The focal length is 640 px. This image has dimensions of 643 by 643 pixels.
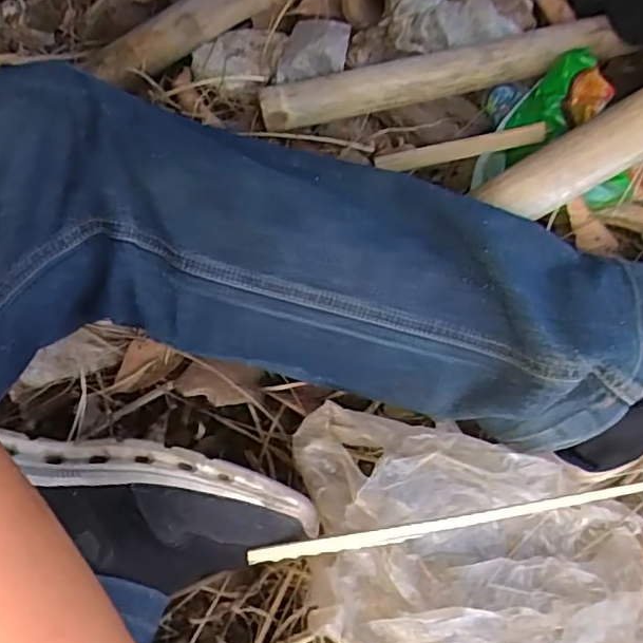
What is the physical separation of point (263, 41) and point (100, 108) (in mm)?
314

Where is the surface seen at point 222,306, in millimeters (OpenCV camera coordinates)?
(-60, -9, 383)

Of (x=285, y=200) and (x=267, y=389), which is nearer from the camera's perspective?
(x=285, y=200)

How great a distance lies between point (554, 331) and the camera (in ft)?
1.290

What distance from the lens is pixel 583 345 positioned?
383 millimetres

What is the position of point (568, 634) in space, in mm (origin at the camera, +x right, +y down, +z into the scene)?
(133, 168, 342)

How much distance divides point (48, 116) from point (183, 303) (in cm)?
12.8

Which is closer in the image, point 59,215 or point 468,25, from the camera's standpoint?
point 59,215

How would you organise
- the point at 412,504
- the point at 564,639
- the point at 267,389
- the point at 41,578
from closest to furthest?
the point at 41,578 < the point at 564,639 < the point at 412,504 < the point at 267,389

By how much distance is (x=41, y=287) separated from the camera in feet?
1.190

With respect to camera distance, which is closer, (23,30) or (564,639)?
(564,639)

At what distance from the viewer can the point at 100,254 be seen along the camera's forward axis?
365 mm

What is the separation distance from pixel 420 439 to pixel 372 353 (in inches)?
2.50

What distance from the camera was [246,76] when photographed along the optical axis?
599 millimetres

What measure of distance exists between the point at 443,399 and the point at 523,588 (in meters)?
0.123

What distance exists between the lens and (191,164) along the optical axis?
378 millimetres

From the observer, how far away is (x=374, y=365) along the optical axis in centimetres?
41.3

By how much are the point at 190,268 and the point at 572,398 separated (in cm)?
25.2

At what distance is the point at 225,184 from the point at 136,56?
301 mm

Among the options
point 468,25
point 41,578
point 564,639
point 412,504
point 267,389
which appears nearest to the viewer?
point 41,578

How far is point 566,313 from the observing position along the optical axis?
1.308 feet

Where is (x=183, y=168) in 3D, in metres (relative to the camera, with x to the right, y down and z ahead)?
(-0.082, -0.091, 0.378)

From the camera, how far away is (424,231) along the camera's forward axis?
15.94 inches
